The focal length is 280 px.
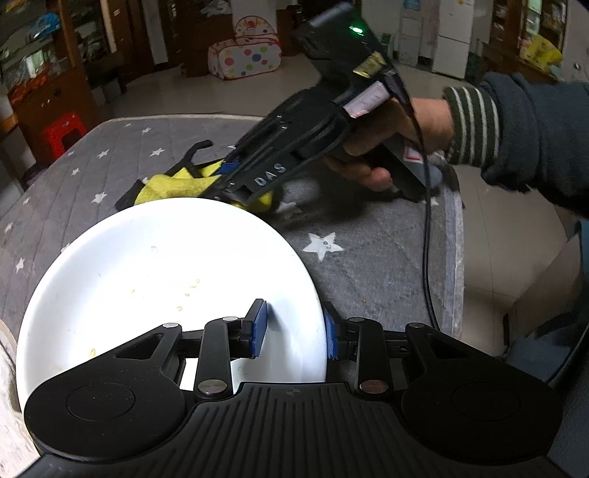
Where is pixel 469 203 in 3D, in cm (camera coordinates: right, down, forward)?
(93.5, -19.8, 122.7)

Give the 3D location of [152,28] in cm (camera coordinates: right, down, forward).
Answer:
(-229.8, -349.1, 302.6)

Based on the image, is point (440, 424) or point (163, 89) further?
point (163, 89)

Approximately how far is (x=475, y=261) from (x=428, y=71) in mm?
3447

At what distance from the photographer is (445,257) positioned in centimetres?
19.9

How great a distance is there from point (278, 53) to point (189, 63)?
4.233 ft

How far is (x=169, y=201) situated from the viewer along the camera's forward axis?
0.602 feet

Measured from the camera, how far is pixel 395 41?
308.4 cm

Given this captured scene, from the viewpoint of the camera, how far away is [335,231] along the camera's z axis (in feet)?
0.739

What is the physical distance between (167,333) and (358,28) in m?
0.177

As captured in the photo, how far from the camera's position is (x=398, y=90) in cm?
14.0

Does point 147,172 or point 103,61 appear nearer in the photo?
point 147,172

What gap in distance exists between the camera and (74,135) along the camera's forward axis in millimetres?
1407

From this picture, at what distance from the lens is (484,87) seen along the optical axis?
176mm

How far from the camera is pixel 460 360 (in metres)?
0.063

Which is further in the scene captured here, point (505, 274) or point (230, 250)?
point (505, 274)

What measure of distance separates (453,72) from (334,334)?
4.172m

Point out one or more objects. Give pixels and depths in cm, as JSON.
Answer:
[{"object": "white bowl", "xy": [158, 279], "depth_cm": 18.4}]
